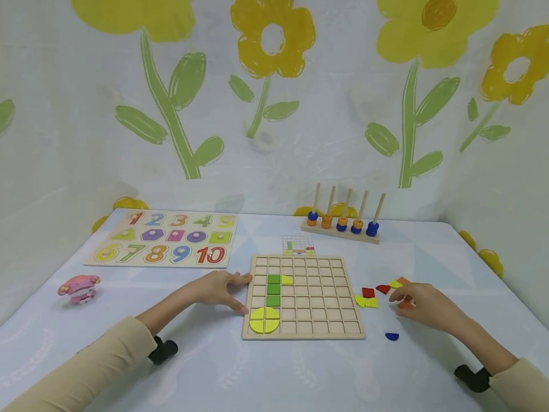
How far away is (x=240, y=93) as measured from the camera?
64.7 centimetres

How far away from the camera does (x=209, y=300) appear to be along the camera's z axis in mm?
461

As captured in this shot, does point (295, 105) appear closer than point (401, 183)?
Yes

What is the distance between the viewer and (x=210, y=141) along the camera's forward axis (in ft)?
2.323

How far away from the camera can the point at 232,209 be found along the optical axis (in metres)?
0.819

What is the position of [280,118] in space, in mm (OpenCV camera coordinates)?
(16, -244, 671)

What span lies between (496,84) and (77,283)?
103.9 centimetres

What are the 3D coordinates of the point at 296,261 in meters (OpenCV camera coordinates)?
(0.054, 0.146, 0.638)

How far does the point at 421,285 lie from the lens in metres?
0.455

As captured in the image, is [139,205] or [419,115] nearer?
[419,115]

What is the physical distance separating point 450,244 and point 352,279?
1.111 ft

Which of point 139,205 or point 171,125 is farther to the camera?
point 139,205

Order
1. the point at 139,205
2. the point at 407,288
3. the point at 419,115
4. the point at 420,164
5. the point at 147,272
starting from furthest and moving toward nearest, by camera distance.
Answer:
the point at 139,205
the point at 420,164
the point at 419,115
the point at 147,272
the point at 407,288

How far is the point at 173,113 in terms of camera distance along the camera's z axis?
66.6cm

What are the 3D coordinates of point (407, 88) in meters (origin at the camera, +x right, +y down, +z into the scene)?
(0.330, -0.325, 0.637)

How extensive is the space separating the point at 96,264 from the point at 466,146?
0.983 meters

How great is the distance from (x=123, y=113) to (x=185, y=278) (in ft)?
1.467

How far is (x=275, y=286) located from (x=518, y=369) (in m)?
0.403

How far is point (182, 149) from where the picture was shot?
0.718 m

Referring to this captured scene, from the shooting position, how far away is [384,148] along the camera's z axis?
71.0cm

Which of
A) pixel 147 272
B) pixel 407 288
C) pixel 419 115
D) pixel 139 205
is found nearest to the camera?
pixel 407 288

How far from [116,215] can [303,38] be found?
67.2 cm

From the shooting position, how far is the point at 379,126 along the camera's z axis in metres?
0.686
